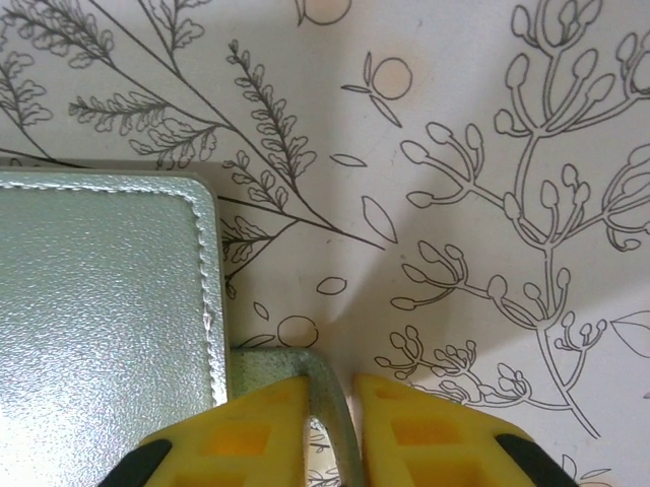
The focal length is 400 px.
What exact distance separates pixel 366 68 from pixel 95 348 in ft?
0.26

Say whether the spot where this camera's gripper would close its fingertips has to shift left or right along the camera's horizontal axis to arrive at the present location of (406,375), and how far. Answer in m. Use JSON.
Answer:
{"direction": "right", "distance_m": 0.017}

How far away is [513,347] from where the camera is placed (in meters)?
0.09

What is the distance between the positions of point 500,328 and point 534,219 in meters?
0.03

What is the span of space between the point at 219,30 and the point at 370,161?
3.4 cm

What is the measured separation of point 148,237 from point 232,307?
2.2 cm

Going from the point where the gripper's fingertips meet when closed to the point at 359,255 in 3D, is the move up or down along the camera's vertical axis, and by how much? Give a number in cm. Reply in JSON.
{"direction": "up", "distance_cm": 3.3}

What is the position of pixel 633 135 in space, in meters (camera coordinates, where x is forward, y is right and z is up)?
(0.071, 0.056, 0.020)

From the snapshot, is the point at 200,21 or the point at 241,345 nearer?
the point at 200,21

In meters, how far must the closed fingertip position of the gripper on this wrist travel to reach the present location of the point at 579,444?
0.07

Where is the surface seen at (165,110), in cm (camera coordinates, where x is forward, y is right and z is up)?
(7.0, -2.9, 2.4)

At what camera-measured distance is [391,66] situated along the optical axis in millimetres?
67

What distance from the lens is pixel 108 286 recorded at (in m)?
0.08

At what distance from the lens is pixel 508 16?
6.5cm

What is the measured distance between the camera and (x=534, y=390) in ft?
0.31

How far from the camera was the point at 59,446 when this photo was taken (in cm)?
9.5

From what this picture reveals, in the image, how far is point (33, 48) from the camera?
0.07 metres

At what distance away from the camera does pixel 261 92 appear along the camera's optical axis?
0.07 meters

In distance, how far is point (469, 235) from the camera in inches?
3.11

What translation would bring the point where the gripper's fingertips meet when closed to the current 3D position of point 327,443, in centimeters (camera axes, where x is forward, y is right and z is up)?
(0.7, -0.1, -1.6)

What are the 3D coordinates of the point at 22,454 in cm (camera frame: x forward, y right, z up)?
(9.5, -7.4, -5.1)

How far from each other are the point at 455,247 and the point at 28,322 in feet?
0.30

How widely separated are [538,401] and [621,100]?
0.07 meters

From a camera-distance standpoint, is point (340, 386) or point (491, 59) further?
point (340, 386)
